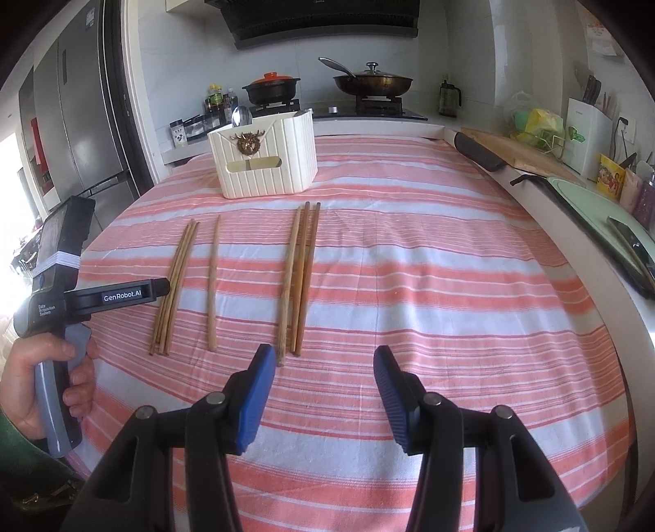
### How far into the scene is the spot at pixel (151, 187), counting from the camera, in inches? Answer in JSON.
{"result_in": 30.5}

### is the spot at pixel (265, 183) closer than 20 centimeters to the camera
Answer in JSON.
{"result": false}

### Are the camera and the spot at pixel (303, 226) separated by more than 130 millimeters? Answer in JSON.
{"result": true}

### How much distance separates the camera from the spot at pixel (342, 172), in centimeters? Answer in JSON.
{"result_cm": 42.1}

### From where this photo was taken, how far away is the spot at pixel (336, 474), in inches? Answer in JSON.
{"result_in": 4.4}

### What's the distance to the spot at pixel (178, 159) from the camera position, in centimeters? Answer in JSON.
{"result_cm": 76.2}

